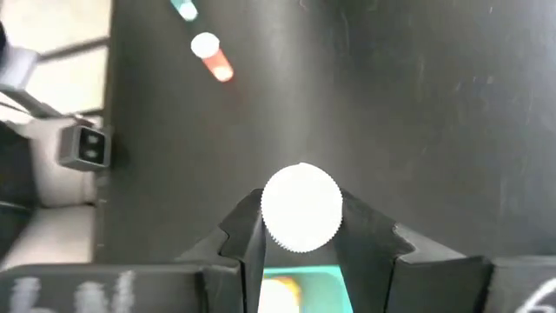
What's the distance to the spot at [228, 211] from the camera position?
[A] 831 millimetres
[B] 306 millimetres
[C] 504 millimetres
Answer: B
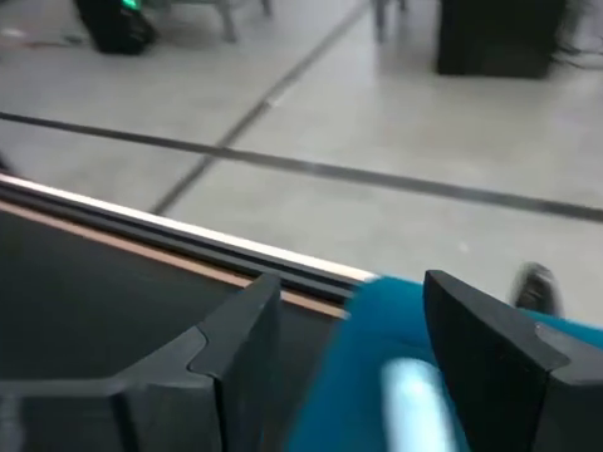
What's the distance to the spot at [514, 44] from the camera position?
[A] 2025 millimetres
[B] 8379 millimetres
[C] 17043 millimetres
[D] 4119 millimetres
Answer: A
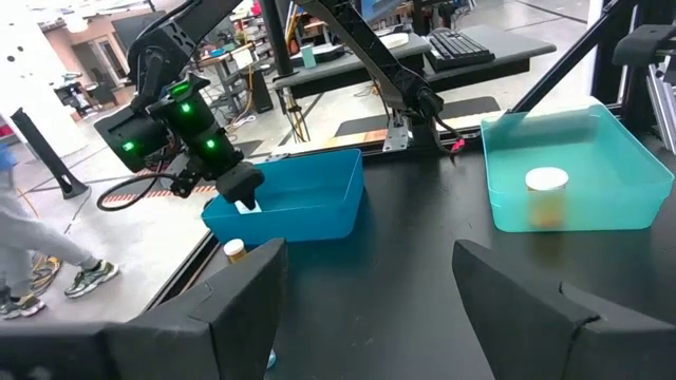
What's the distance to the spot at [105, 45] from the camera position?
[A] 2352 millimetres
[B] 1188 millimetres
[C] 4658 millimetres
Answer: C
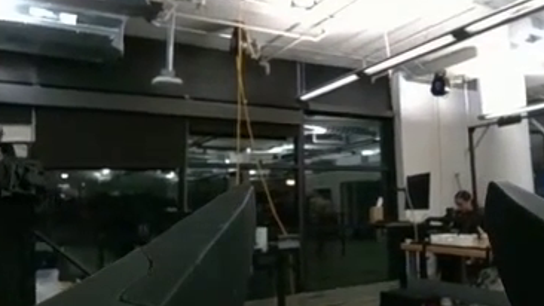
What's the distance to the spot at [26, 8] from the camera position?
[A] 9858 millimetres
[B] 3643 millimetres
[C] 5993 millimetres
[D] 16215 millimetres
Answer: B
